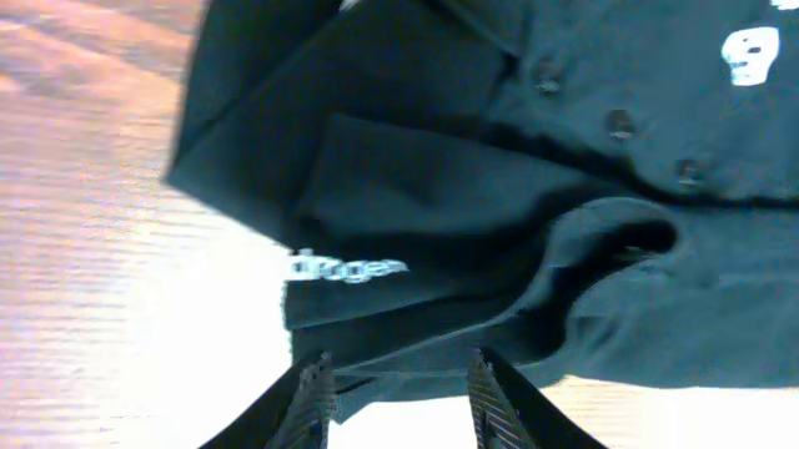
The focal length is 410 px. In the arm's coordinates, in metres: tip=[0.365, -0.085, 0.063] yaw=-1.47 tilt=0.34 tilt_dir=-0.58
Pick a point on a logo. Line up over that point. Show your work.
Logo: at (312, 267)
Spot straight below the gripper: (377, 315)
Gap right in the picture ≈ -0.018 m
Gap up in the picture ≈ 0.016 m
Picture right, in the arm's axes = (cos(yaw), sin(yaw)) = (cos(-1.47), sin(-1.47)) = (0.101, -0.995)
Picture up, in the arm's axes = (-sin(yaw), cos(yaw)) = (0.995, 0.101)
Move = gap right × picture right + gap up × picture up = -0.018 × (0.101, -0.995) + 0.016 × (0.995, 0.101) = (0.014, 0.020) m
New position = tip + move = (0.365, -0.085) + (0.014, 0.020) = (0.379, -0.065) m
Length of the move = √(0.014² + 0.020²) = 0.024 m
Lined up before moving (within 0.02 m)? 0.024 ≥ 0.02, so no
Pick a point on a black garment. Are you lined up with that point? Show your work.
Black garment: at (592, 180)
Spot straight below the gripper: (377, 315)
Gap right in the picture ≈ 0.080 m
Gap up in the picture ≈ 0.040 m
Picture right, in the arm's axes = (cos(yaw), sin(yaw)) = (cos(-1.47), sin(-1.47)) = (0.101, -0.995)
Picture up, in the arm's axes = (-sin(yaw), cos(yaw)) = (0.995, 0.101)
Move = gap right × picture right + gap up × picture up = 0.080 × (0.101, -0.995) + 0.040 × (0.995, 0.101) = (0.048, -0.076) m
New position = tip + move = (0.365, -0.085) + (0.048, -0.076) = (0.413, -0.161) m
Length of the move = √(0.048² + (-0.076)²) = 0.090 m
Lined up (within 0.02 m)? 0.090 ≥ 0.02, so no
